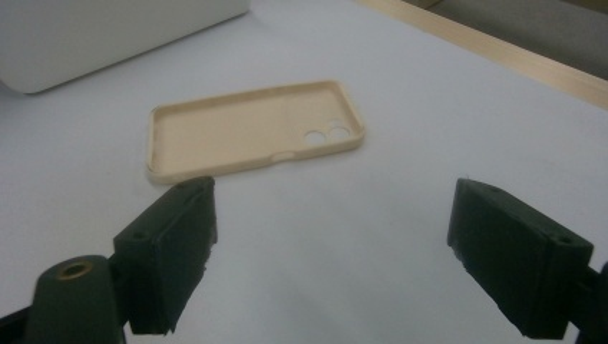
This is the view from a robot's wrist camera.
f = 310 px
Q: Compute the real length of the beige plastic phone case. (Unit: cm) Round it. Just the number.
A: 17
Q: How far away from the viewer does the beige plastic phone case sit (cm)? Round it. Just the number.
A: 26
